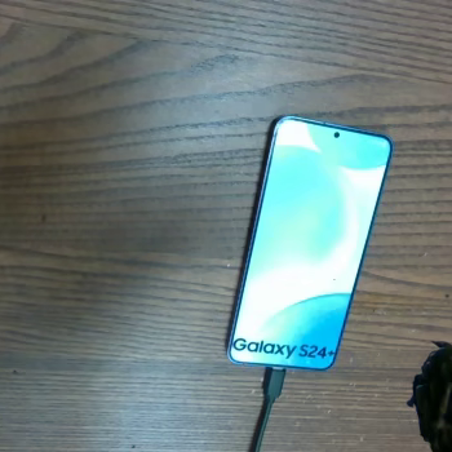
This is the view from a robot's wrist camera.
<question>Report the distance the phone seen at (327, 159) lies ahead of the fingertips along the gripper's heading. Report lengths in millimeters.</question>
<answer>170 mm</answer>
<question>I'm trying to aim at the phone seen at (327, 159) — tell me the sideways and up/down shift. Report lengths in millimeters.</question>
<answer>Right by 80 mm, up by 3 mm</answer>
